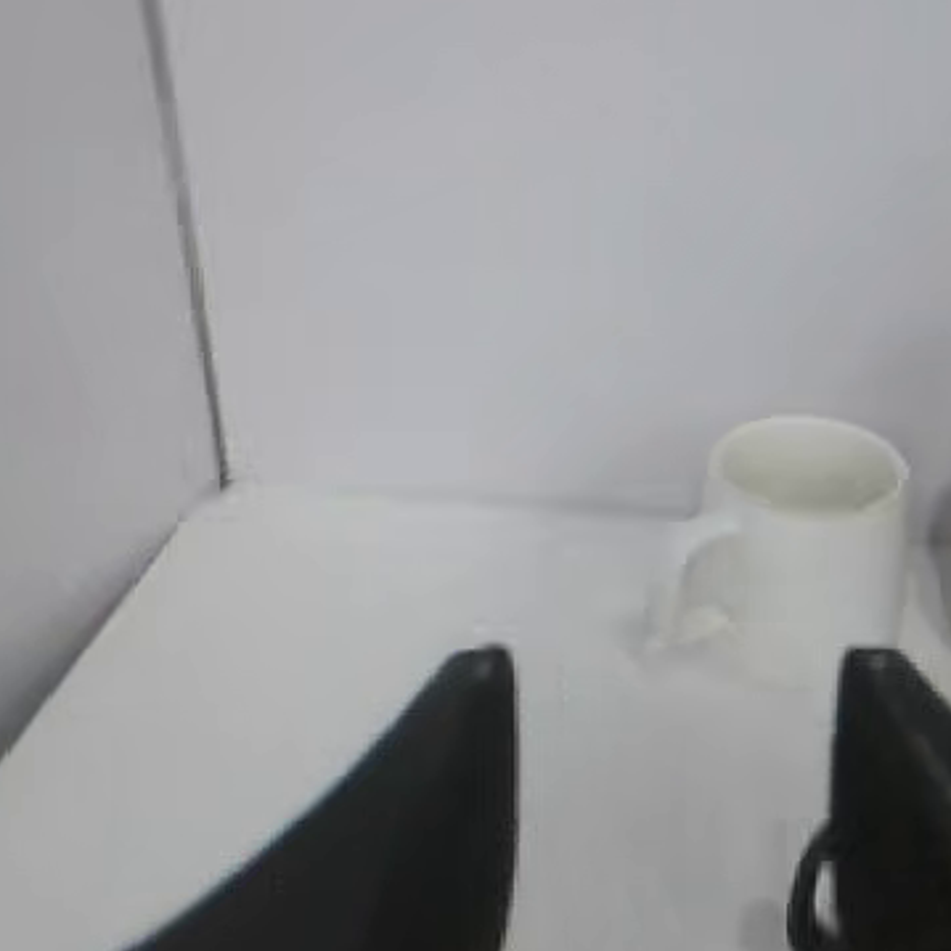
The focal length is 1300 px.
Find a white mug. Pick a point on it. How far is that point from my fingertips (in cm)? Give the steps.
Where the fingertips would meet: at (673, 778), depth ≈ 12.0 cm
White mug: at (788, 576), depth ≈ 51.4 cm
Forward = object depth − fingertip depth = 51.4 − 12.0 = 39.4 cm
Right of the fingertips ≈ 5.4 cm
Down from the fingertips ≈ 3.7 cm
Straight-line distance = √(forward² + right² + down²) = √(39.4² + 5.4² + 3.7²) = 39.9 cm
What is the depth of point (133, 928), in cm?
42.4
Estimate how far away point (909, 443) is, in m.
0.623
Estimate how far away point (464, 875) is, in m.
0.095
